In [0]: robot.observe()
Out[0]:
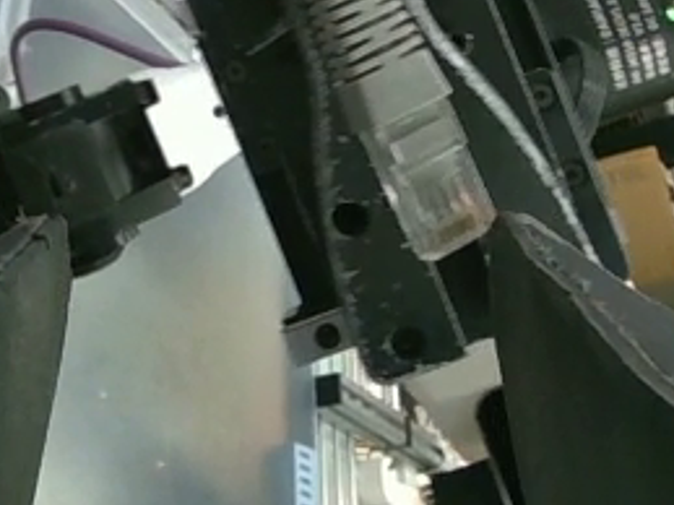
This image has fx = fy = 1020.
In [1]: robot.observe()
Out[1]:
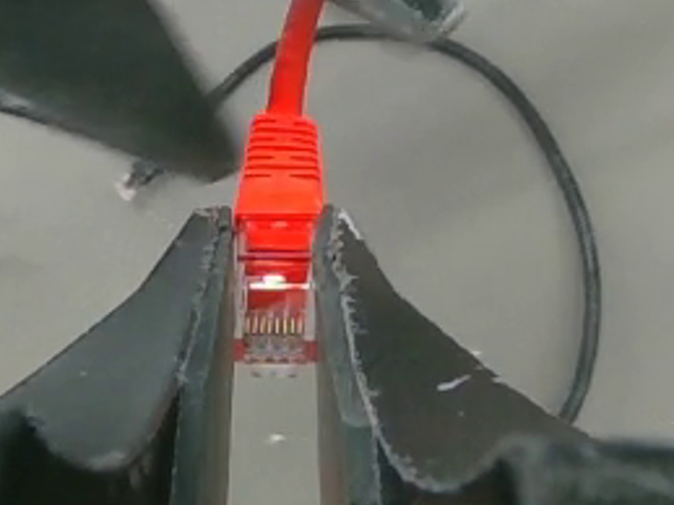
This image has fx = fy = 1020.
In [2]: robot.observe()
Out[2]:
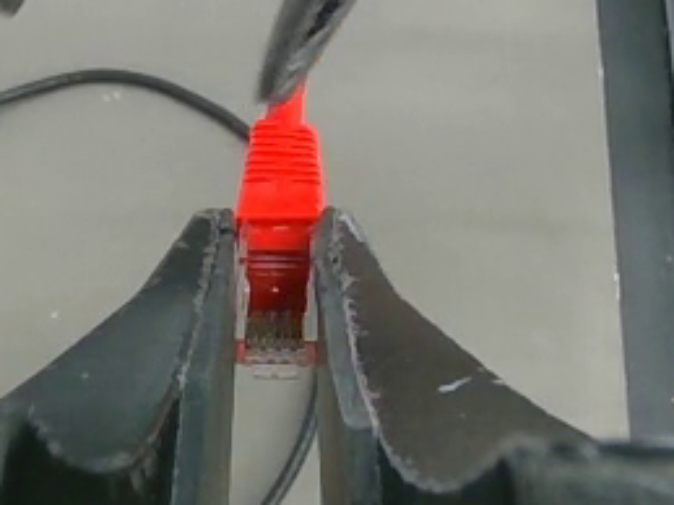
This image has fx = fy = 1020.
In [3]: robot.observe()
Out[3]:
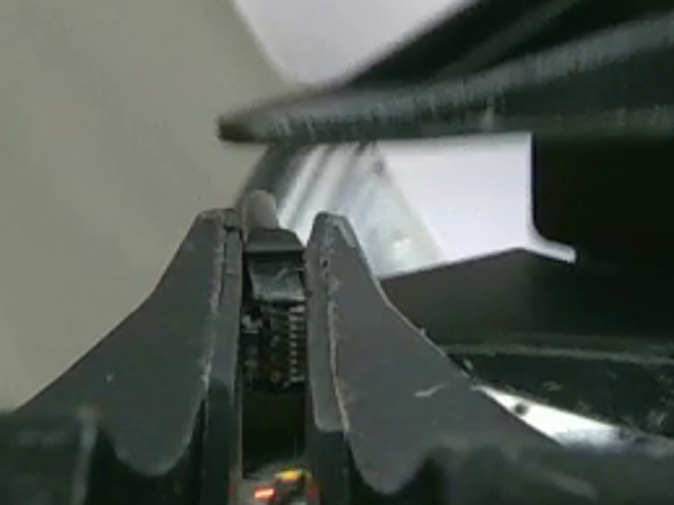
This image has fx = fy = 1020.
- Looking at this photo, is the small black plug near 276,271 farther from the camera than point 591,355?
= No.
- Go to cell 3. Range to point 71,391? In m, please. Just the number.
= 0.09
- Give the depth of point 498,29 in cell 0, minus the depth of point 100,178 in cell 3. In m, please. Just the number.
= -0.39
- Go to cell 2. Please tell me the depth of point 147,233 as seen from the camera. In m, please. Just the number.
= 0.48
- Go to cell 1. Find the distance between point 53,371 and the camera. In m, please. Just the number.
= 0.09
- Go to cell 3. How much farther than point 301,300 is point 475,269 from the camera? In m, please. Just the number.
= 0.09
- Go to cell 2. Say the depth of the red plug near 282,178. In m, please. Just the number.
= 0.15
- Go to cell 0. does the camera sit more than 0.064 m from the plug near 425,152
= Yes.
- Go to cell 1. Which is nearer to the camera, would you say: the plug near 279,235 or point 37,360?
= plug near 279,235
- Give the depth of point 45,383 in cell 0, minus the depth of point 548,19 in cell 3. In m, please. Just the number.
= -0.05
